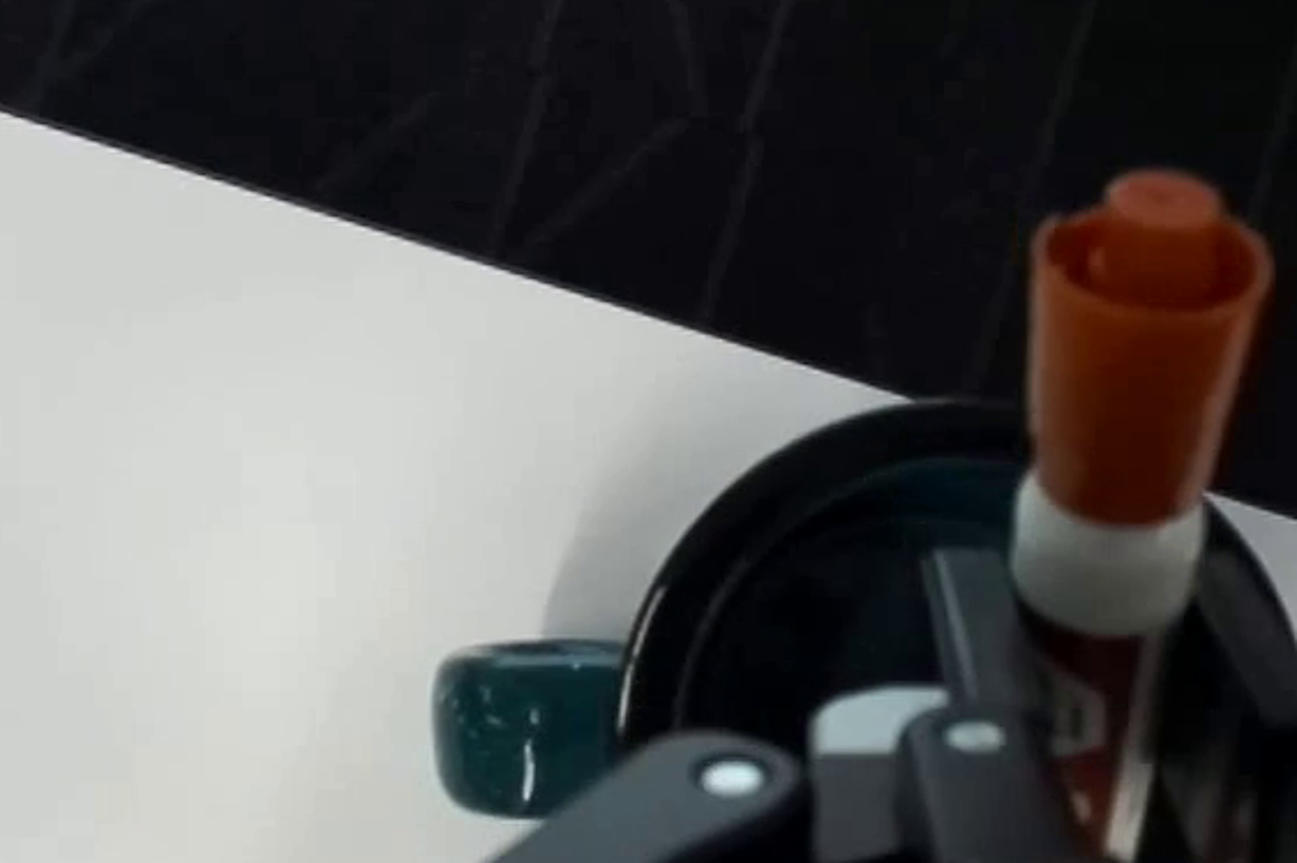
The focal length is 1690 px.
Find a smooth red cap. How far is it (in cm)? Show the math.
Pixel: (1155, 268)
Endpoints: (1142, 525), (1156, 172)
Size in the image = sqrt((1156 - 1142)**2 + (525 - 172)**2) = 353 px
Physical size ~ 3.1 cm
Depth = focal length * physical size / size in the image = 1690 * 3.1 / 353 = 14.8 cm
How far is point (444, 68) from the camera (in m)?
1.098
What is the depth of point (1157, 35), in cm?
111.8
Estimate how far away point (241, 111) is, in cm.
109.1
